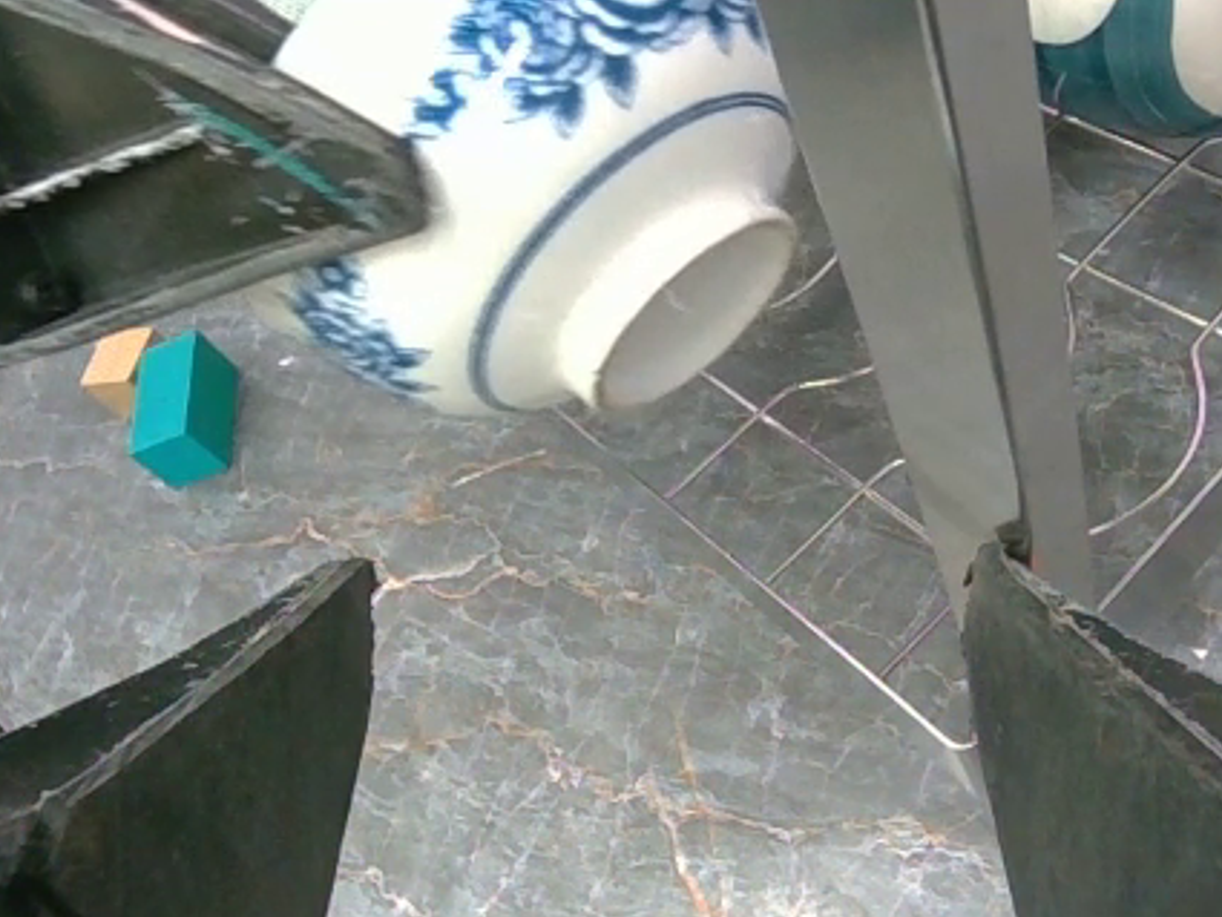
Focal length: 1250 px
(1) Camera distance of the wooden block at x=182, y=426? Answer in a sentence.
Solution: The distance from the camera to the wooden block at x=182, y=426 is 43 centimeters.
